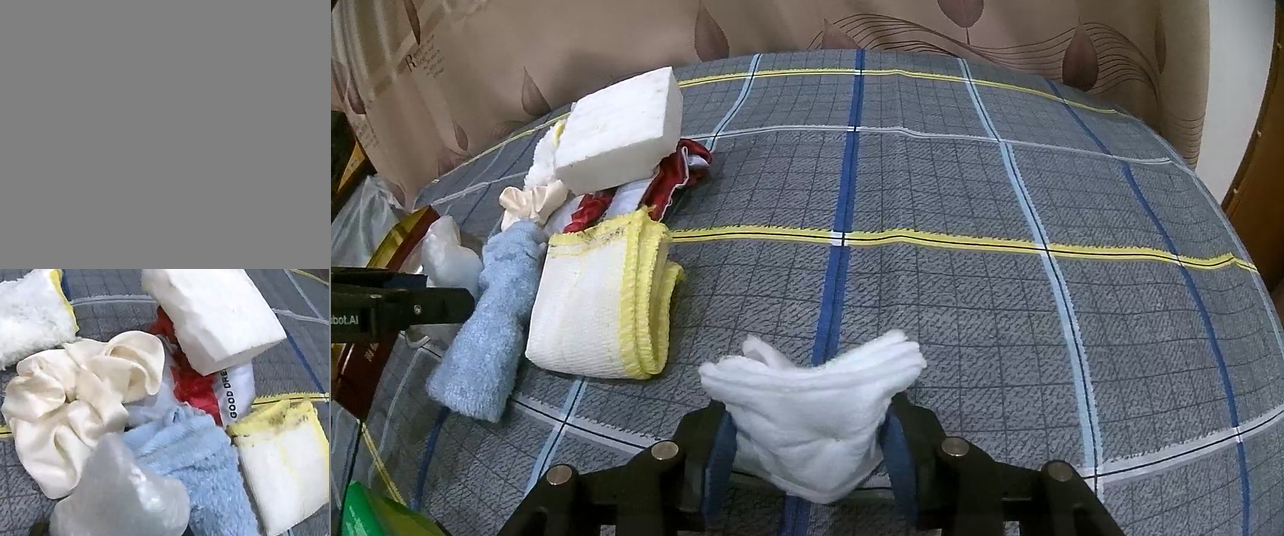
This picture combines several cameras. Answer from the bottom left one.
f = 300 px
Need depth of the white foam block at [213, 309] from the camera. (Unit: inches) 6
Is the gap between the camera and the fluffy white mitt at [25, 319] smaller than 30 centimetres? Yes.
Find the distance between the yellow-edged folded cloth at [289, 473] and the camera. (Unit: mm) 160
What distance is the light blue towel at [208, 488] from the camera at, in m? 0.13
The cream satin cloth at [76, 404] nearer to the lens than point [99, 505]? No.
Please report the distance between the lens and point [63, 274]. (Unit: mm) 241
